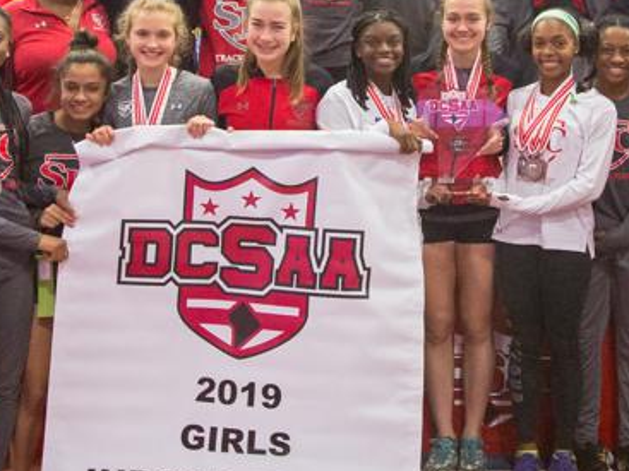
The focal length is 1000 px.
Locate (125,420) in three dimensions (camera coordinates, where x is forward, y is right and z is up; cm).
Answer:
(314, -57, -56)

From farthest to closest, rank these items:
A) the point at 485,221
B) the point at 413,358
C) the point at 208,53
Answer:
the point at 208,53 → the point at 485,221 → the point at 413,358

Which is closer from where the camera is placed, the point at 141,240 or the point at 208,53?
the point at 141,240

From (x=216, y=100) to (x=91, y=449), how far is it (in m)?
1.27

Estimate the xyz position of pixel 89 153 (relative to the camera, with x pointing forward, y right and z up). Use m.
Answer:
(3.22, -0.70, 0.26)

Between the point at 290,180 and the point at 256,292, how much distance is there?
365 millimetres

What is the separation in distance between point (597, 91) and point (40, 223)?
2.00 metres

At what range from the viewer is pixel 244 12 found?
4259mm

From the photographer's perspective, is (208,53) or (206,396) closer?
(206,396)

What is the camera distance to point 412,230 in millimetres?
3143

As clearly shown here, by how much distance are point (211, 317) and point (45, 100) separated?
1.21 m

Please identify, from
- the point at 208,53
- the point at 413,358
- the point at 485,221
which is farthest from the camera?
the point at 208,53

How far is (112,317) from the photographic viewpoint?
3191 mm

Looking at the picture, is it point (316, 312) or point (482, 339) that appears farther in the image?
point (482, 339)

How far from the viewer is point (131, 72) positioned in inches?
146

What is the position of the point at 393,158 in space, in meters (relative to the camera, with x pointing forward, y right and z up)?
(3.17, 0.25, 0.25)

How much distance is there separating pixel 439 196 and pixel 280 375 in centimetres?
89

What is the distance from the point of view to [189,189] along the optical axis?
3197mm

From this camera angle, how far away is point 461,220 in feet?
11.9

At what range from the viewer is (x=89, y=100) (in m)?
3.32

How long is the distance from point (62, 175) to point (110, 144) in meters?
0.25

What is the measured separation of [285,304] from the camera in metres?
3.11

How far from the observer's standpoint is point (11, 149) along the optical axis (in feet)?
10.5
